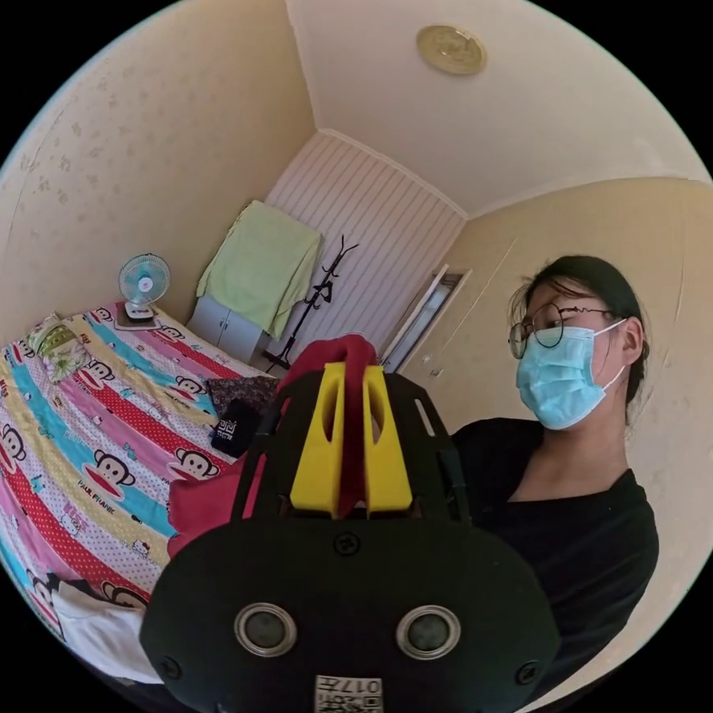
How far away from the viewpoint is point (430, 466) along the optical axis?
69mm

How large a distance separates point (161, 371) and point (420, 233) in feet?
9.120

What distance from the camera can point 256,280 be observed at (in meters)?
2.135

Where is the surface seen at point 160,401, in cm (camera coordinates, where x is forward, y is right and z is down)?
(86.8, -98.3, 21.4)

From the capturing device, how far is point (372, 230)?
2352mm

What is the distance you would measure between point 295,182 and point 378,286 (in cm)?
159.3

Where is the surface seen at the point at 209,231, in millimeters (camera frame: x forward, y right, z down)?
(1751, -1427, -1236)

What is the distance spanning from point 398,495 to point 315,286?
255.8cm

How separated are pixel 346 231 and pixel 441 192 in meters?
1.305

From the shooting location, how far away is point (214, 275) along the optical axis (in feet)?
6.763

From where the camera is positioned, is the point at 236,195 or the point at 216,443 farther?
the point at 236,195

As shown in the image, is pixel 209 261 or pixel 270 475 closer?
pixel 270 475

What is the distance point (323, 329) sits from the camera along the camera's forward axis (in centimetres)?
267.6

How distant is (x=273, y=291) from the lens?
7.177ft

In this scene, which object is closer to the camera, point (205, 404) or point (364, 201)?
point (205, 404)

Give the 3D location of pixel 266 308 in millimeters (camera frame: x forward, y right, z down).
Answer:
(2221, -937, -501)

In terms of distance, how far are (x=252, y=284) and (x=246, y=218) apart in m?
0.740

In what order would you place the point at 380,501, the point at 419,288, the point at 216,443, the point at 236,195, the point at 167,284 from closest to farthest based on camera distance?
the point at 380,501 → the point at 216,443 → the point at 167,284 → the point at 236,195 → the point at 419,288

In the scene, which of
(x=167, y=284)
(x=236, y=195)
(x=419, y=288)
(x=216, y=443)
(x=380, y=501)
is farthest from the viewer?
(x=419, y=288)

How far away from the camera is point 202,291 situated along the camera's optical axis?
6.765ft

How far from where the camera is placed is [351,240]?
2.367 m

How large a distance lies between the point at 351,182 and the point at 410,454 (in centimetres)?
292.4

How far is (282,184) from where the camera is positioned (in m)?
2.115
